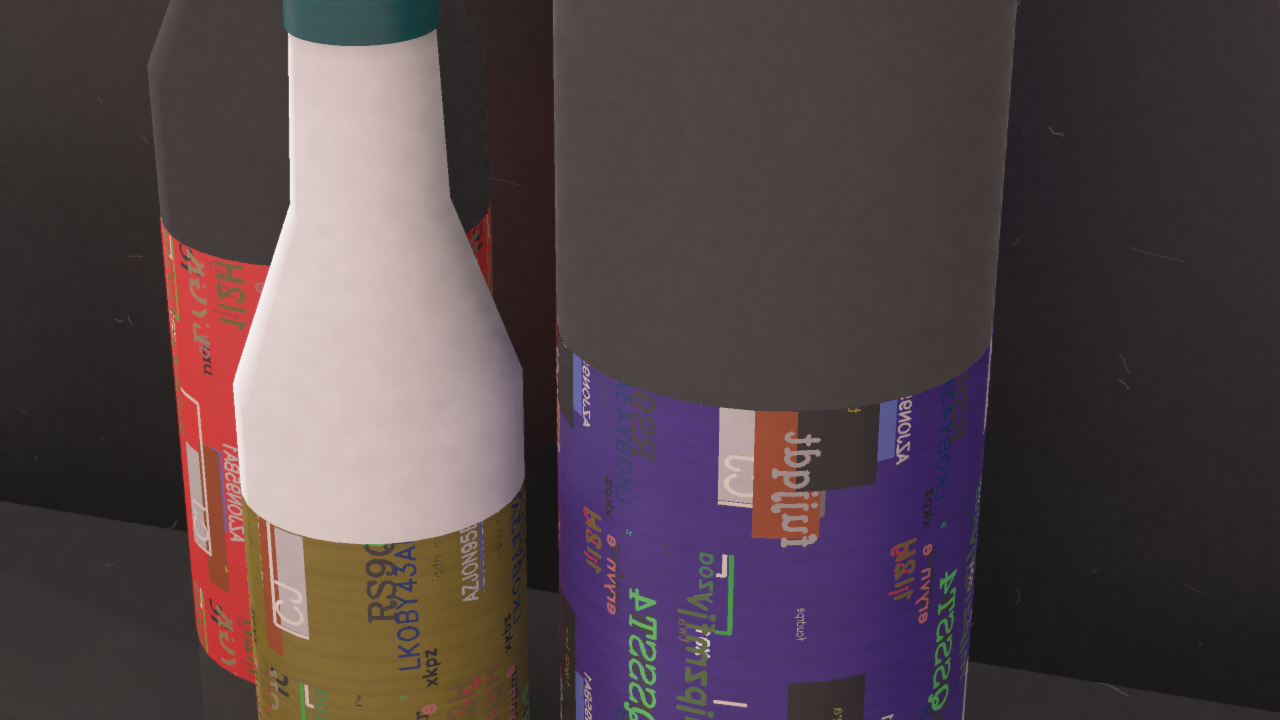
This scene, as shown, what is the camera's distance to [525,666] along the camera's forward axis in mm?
505

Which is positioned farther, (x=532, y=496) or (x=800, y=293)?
(x=532, y=496)

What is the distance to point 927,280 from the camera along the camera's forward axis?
16.77 inches

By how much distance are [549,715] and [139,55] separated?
0.704ft

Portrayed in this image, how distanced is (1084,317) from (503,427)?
0.607 feet

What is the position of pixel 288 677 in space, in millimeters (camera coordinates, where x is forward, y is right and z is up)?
(484, -74, -67)

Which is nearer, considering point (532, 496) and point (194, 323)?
point (194, 323)

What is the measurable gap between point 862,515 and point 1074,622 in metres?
0.203

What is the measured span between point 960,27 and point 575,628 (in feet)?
0.495

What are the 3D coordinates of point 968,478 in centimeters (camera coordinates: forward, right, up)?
(45.9, 6.5, -2.4)

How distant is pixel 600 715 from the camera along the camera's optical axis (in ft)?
1.563

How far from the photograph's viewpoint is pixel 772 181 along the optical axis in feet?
1.342

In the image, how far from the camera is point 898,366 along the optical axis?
1.411ft

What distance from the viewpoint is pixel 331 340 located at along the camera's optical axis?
452 millimetres

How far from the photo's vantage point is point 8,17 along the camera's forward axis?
648 millimetres

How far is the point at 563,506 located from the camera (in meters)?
0.474

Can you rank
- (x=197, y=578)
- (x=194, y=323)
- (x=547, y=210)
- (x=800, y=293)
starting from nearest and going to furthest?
(x=800, y=293)
(x=194, y=323)
(x=197, y=578)
(x=547, y=210)

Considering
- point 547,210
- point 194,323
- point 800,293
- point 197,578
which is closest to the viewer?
point 800,293

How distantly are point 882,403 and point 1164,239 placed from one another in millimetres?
169

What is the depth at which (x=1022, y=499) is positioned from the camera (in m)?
0.613

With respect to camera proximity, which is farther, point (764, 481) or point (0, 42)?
point (0, 42)

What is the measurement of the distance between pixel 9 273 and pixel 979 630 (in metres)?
0.302

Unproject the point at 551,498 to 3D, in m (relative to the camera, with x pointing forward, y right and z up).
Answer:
(0.658, -0.025, -0.040)
